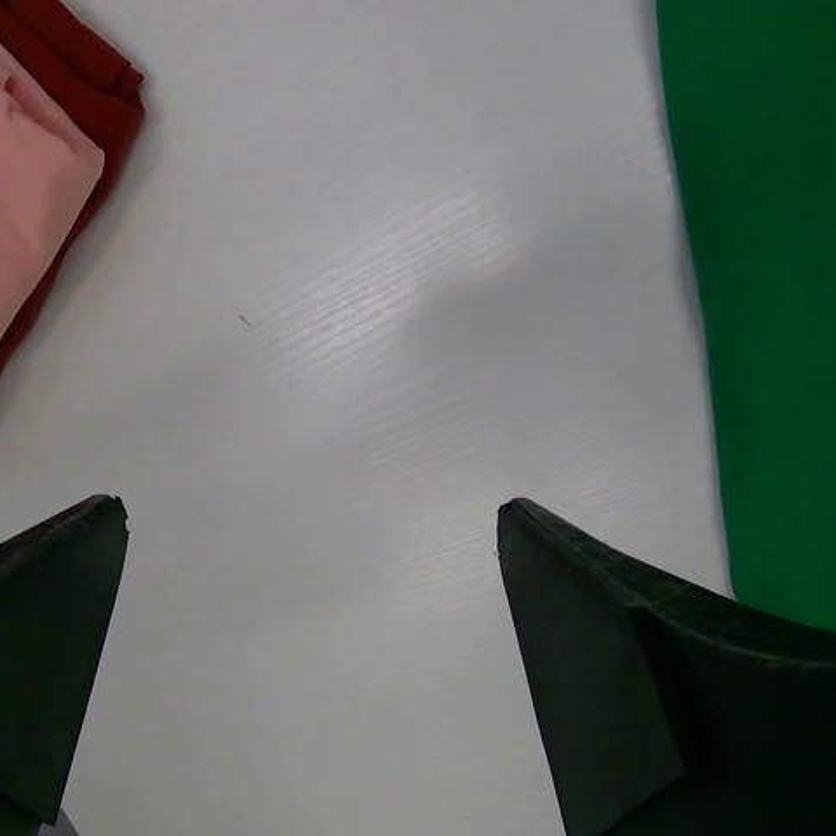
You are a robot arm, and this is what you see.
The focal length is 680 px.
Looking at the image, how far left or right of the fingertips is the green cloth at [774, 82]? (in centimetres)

16.7 cm to the right

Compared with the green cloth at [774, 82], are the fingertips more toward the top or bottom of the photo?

bottom

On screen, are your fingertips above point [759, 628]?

yes

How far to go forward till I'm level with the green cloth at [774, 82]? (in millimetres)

171 mm

